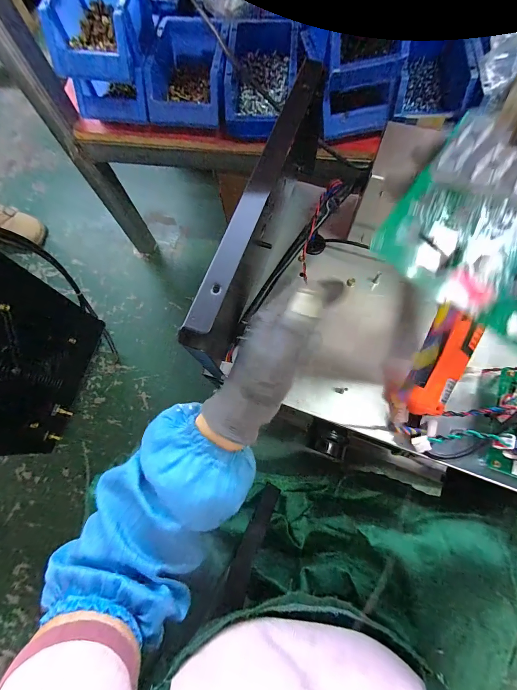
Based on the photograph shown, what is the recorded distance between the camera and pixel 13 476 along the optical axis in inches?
27.83

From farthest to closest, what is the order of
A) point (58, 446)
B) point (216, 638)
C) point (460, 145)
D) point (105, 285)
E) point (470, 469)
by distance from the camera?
point (105, 285), point (58, 446), point (470, 469), point (216, 638), point (460, 145)

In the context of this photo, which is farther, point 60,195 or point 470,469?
point 60,195

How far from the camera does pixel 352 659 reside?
0.229 metres

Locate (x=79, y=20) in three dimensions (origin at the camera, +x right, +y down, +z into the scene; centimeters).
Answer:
(-25.1, -45.3, 44.4)

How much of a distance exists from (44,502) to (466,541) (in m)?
0.807

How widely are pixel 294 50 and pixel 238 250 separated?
1.414ft

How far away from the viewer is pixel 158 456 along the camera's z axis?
0.256 m

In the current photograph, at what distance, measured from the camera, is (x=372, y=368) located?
36.1 centimetres

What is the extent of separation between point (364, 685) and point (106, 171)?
31.16 inches

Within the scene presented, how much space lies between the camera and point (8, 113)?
0.971 metres

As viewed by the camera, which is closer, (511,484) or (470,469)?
(511,484)

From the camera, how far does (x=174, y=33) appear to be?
0.486 meters

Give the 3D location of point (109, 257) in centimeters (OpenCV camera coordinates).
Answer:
(-40.9, -24.1, 87.1)

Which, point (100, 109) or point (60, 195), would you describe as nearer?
point (100, 109)

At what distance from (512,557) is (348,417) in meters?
0.211

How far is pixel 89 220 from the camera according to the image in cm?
90.6

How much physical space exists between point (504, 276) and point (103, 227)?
0.990 metres

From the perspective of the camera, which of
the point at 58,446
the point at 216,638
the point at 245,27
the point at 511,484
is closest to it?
the point at 216,638

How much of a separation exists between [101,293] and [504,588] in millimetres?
913

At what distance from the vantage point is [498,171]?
130 mm

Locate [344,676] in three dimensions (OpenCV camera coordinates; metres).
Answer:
(0.057, 0.220, 0.211)

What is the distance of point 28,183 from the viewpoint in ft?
3.096
